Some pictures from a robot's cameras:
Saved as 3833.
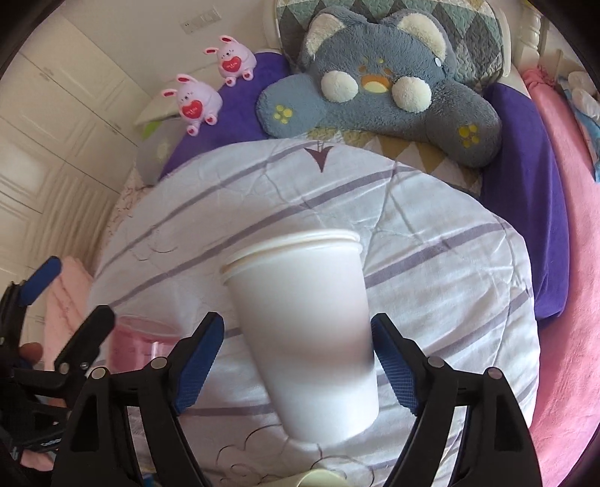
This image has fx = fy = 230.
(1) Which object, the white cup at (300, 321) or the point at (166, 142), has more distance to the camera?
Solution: the point at (166, 142)
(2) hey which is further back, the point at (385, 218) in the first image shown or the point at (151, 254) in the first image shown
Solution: the point at (151, 254) in the first image shown
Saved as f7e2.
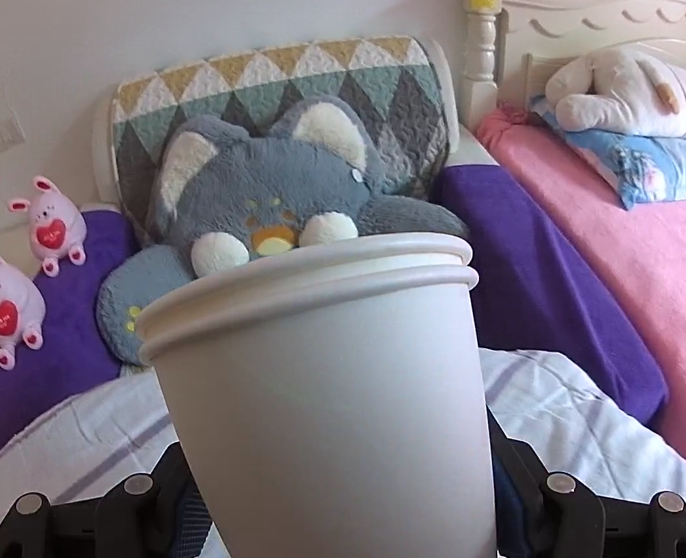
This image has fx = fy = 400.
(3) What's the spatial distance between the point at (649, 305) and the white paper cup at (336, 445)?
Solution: 575 mm
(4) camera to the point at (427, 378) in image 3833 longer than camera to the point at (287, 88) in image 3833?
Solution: no
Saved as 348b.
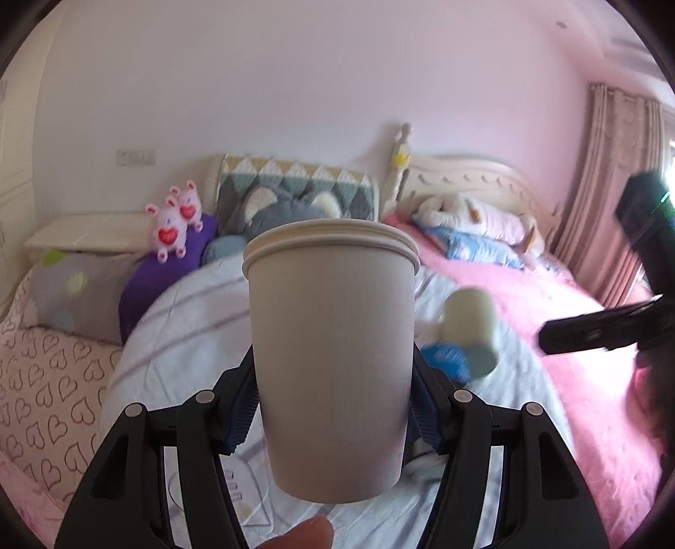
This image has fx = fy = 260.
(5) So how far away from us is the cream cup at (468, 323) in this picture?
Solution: 266 mm
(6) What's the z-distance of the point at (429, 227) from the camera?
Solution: 1174 mm
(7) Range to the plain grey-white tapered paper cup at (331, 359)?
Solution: 72 mm
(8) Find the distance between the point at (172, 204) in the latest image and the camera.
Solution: 589 mm
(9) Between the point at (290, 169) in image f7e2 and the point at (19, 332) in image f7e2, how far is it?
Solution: 494 mm
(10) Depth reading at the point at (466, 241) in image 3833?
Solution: 123 mm
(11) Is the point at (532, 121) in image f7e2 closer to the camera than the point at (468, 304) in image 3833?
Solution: no
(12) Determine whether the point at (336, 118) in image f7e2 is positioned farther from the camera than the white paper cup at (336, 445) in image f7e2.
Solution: yes
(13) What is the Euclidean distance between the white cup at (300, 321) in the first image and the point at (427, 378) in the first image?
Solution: 53 mm
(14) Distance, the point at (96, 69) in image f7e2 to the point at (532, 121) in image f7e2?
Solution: 1086 mm
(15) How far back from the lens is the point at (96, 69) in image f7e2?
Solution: 758 mm
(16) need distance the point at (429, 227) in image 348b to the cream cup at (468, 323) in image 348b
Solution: 1005 mm
